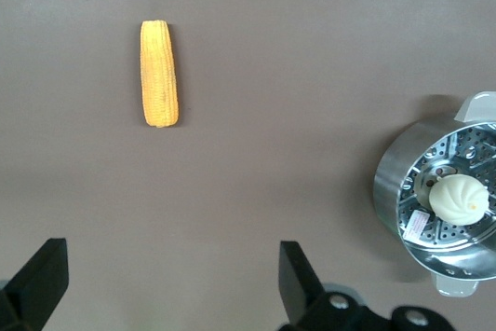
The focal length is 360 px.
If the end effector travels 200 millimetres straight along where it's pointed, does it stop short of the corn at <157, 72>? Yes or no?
Yes.

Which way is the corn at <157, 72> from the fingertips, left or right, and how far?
Left 46 millimetres.

